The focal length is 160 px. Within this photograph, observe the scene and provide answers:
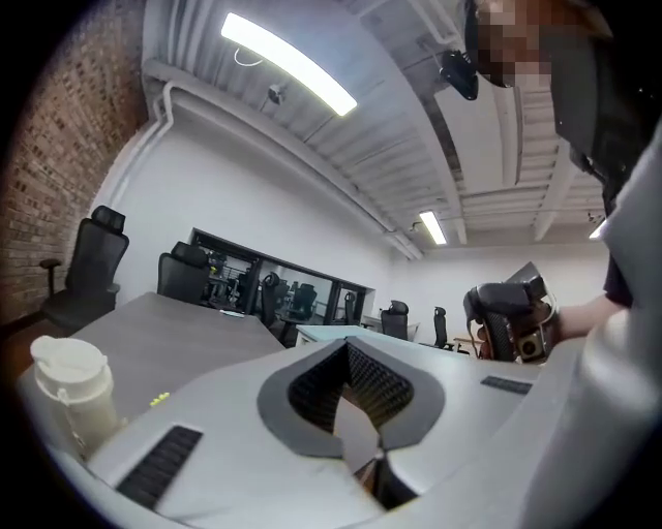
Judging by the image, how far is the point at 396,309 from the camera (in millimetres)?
1725

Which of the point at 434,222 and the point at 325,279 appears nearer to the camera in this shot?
the point at 434,222

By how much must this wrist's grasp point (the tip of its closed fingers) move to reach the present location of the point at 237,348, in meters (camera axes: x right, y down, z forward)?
(-0.462, 0.336, 0.427)

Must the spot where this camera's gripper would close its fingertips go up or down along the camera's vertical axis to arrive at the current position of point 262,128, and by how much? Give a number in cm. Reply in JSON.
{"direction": "up", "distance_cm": 133.3}

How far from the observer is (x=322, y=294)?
9.848 ft

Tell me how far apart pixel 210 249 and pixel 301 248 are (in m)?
1.284

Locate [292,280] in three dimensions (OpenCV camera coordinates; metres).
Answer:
(-0.859, 0.376, 2.534)

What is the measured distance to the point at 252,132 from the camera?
1.251m

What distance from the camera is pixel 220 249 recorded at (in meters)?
1.776

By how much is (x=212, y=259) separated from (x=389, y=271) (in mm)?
3871

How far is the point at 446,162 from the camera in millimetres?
1382

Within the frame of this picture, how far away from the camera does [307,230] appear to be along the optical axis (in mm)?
2414

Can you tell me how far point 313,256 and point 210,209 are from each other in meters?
1.597

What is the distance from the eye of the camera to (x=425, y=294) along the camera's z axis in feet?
11.031

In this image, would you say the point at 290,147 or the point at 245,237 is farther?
the point at 245,237

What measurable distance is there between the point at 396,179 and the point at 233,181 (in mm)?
2330

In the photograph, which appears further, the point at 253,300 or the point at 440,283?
the point at 440,283

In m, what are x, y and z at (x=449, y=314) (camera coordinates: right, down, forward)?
(2.268, 1.211, 2.850)

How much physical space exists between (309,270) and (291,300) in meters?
0.627

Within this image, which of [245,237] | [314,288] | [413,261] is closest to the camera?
[245,237]

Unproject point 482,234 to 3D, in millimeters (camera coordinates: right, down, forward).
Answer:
(3126, -546, 2787)

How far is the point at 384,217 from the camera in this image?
99.79 inches

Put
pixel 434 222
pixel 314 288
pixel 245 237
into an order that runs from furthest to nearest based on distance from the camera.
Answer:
pixel 314 288, pixel 434 222, pixel 245 237

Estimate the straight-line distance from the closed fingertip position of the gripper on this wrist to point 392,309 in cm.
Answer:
177.6

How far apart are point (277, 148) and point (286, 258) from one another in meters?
1.430

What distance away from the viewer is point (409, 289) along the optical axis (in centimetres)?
368.3

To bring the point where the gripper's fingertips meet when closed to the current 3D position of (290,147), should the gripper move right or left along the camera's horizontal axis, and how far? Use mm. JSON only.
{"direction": "left", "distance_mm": 569}
